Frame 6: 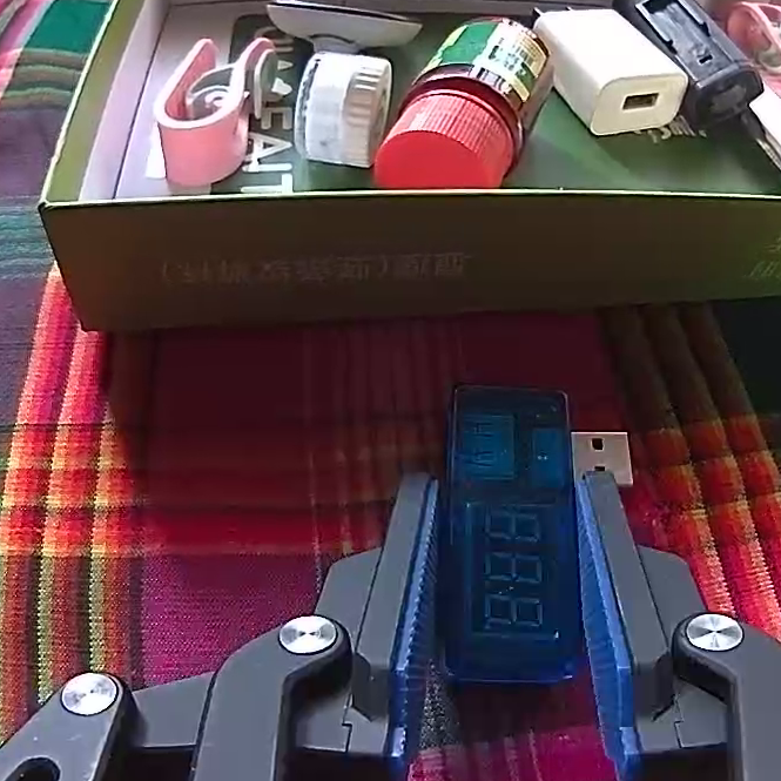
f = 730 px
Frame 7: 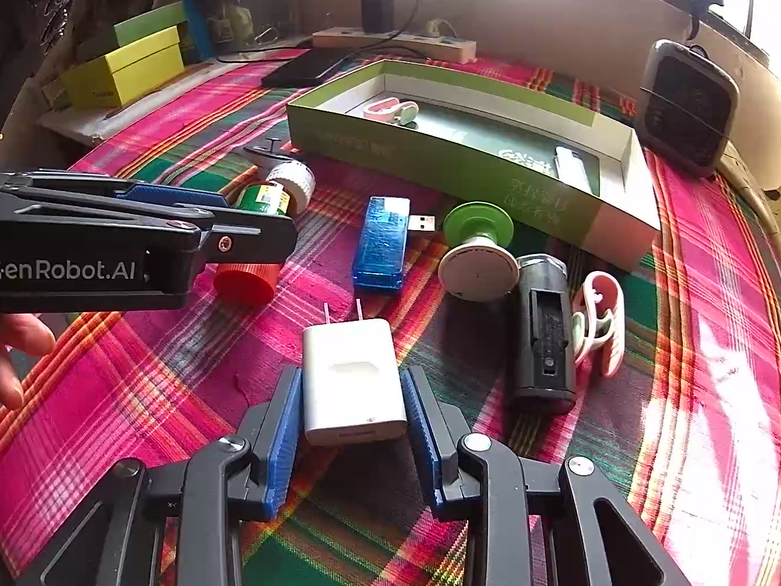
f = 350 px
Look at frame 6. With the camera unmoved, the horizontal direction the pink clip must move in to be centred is right.
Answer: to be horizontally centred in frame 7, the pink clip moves left.
